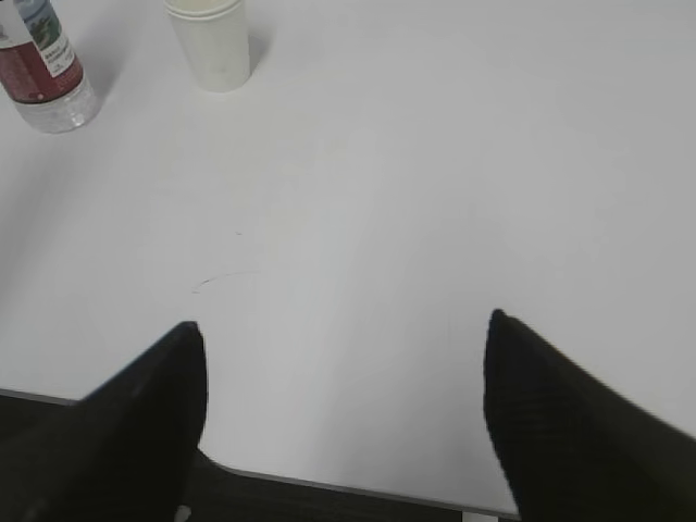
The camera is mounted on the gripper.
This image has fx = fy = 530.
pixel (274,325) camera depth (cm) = 37
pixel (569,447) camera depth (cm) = 8
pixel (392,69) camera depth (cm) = 52
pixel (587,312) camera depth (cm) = 37
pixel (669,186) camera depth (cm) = 44
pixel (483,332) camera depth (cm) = 36
